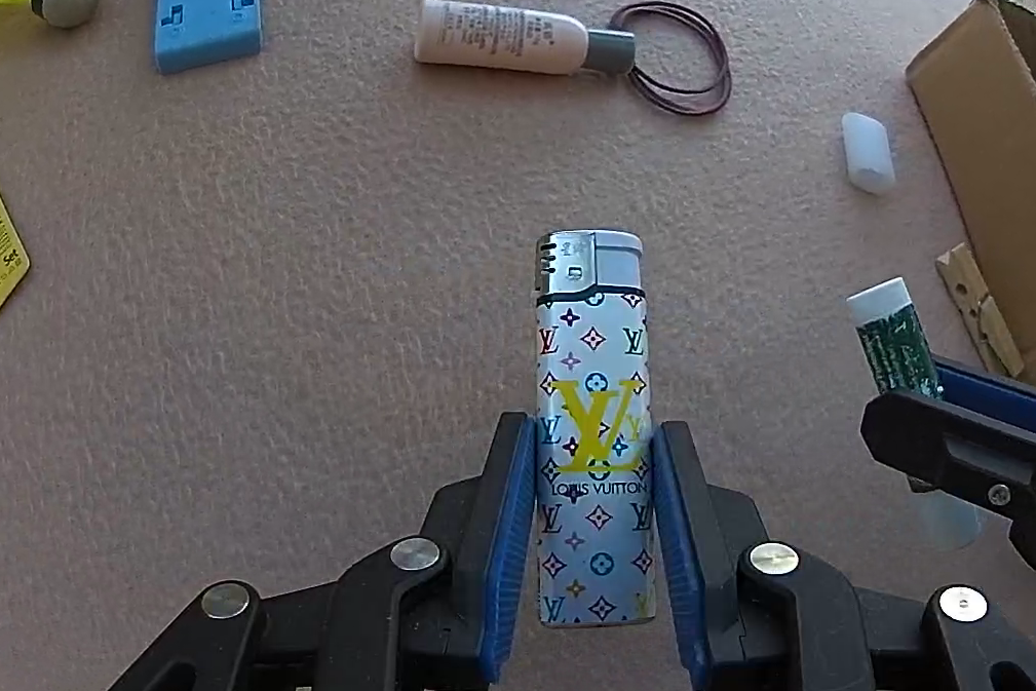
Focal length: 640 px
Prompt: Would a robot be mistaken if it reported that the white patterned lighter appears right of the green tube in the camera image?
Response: Yes

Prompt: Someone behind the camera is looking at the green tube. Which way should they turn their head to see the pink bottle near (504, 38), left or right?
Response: Left

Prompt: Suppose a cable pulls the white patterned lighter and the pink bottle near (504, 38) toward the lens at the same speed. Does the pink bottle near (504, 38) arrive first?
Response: No

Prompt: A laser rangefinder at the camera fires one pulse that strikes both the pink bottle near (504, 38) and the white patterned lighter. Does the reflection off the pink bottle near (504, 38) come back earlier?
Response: No

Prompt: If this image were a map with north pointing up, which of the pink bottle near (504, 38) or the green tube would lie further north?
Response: The pink bottle

